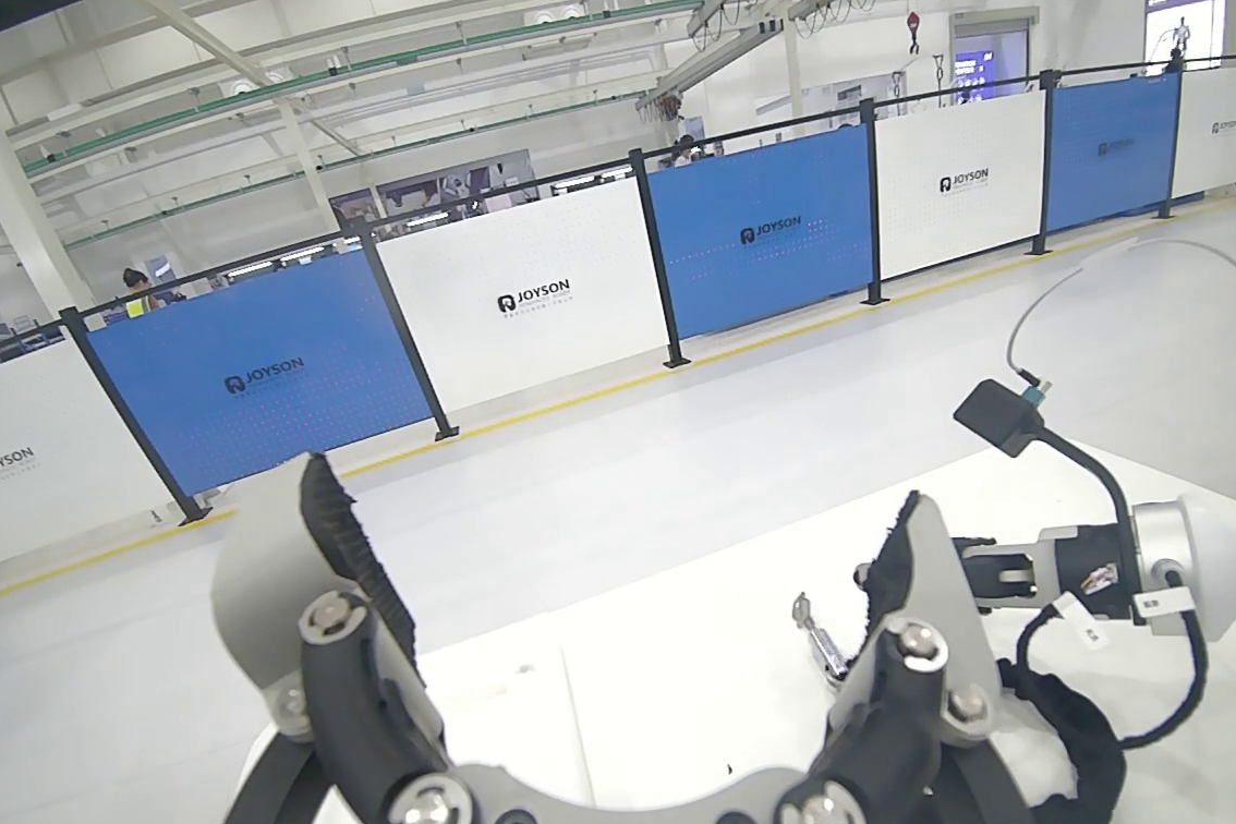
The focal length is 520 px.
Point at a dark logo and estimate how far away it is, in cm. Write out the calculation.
Location: (262, 375)
Opposite edges: (225, 388), (304, 366)
Size in the image = √((304 − 225)² + (388 − 366)²) = 82 px
Physical size ≈ 41.6 cm
Distance = focal length × physical size / size in the image = 520 × 41.6 / 82 = 263.8 cm
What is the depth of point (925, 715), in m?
0.07
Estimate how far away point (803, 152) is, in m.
2.84
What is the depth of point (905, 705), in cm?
7.5
